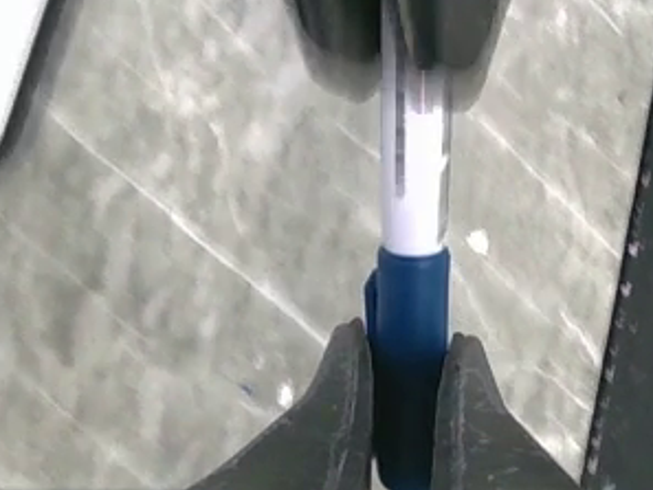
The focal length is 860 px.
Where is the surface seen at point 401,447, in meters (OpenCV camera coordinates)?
(0.012, 0.031, 0.132)

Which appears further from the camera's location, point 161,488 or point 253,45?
point 253,45

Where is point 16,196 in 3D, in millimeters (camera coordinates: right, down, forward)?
(-106, -17, 318)

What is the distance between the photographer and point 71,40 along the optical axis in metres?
0.337

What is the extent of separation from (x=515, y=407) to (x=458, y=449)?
0.275m

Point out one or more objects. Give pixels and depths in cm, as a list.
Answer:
- blue cap [407,401]: 13.0 cm

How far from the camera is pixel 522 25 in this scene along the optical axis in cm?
40.2

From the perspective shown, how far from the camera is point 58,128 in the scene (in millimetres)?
328

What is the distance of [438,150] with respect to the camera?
0.115 metres

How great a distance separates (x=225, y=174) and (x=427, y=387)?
22.4 centimetres

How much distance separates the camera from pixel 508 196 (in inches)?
14.92

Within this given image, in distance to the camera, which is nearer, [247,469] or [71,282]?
[247,469]

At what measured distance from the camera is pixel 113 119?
0.335 m

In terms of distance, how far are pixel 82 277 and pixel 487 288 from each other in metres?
0.161

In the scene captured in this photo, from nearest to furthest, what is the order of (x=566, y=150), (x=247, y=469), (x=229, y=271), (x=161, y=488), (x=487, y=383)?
(x=247, y=469), (x=487, y=383), (x=161, y=488), (x=229, y=271), (x=566, y=150)

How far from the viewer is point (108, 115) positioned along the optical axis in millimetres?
335

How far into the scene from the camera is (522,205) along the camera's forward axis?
14.96 inches

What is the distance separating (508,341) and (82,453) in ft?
0.564
